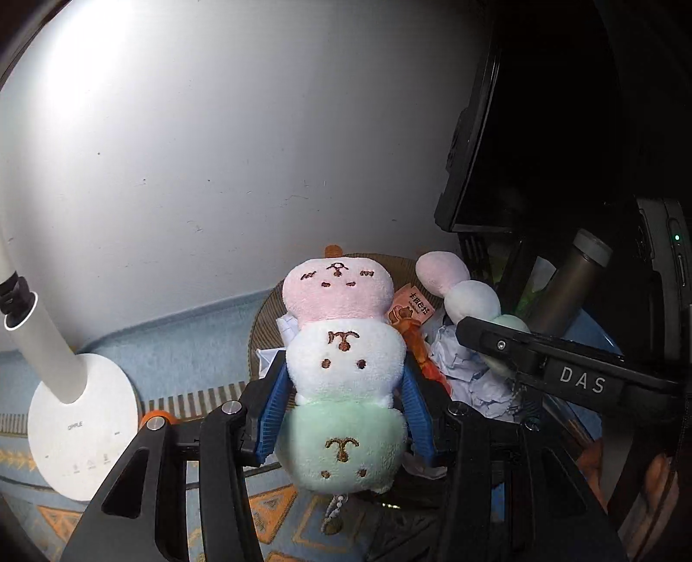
Query: How far back from the lens is the face-side toy at (x=342, y=367)?
1: 9.6 cm 2: 5.9 cm
Result: 1
Query: How far back from the lens is the spot at pixel (x=164, y=295)?
1: 43.5 cm 2: 85.9 cm 3: 22.0 cm
Result: 3
Query: How far back from the lens is the spot at pixel (x=333, y=71)?
1: 17.0 cm 2: 29.5 cm 3: 9.8 cm
Result: 1
